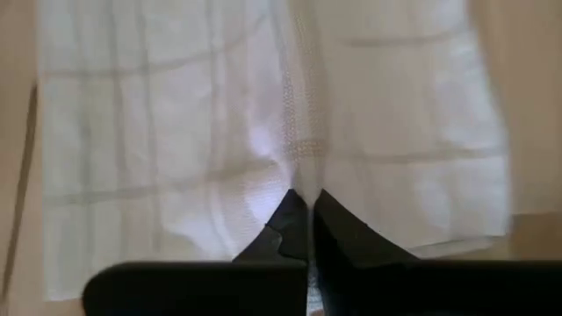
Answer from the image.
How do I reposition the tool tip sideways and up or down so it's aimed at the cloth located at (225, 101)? 4 centimetres to the left, 3 centimetres up
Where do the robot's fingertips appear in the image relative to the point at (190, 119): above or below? below
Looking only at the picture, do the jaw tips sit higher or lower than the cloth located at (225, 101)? lower
